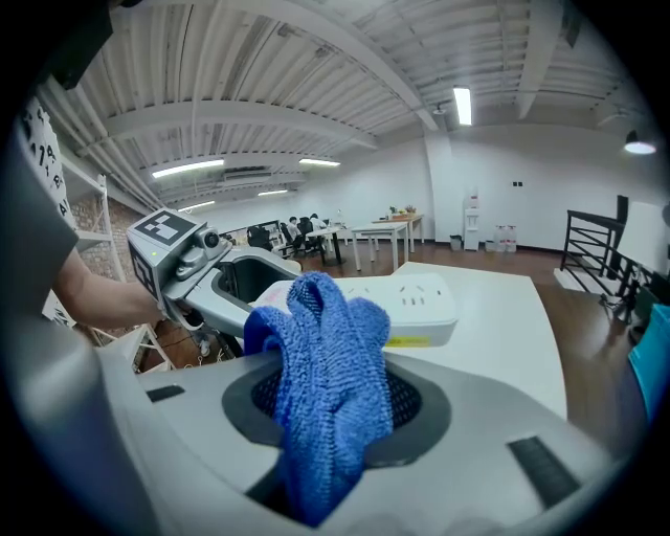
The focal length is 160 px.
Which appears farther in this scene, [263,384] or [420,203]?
[420,203]

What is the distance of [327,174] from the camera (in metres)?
4.97

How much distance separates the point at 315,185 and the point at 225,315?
6.11m

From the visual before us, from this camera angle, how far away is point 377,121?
110.02 inches

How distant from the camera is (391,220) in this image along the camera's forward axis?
3477 millimetres

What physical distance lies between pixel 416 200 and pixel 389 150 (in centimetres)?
151.6

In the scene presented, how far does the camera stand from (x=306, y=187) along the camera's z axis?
5.65 metres

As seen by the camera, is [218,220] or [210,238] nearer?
[210,238]

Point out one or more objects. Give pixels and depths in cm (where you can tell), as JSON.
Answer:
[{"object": "power strip", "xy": [403, 304]}, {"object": "cloth", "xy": [329, 387], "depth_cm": 5.6}]

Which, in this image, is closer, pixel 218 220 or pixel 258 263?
pixel 258 263

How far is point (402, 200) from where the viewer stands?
3769 mm

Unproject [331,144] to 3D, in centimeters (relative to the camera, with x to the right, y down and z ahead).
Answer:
(-14.8, -329.5, 370.1)

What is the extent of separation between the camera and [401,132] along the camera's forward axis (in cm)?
310.5

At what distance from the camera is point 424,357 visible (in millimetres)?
289

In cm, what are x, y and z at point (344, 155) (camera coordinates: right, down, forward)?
(25.6, -343.2, 433.9)

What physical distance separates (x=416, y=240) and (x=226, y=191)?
20.446 feet

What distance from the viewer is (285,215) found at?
582.0cm

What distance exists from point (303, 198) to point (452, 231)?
5.06 m
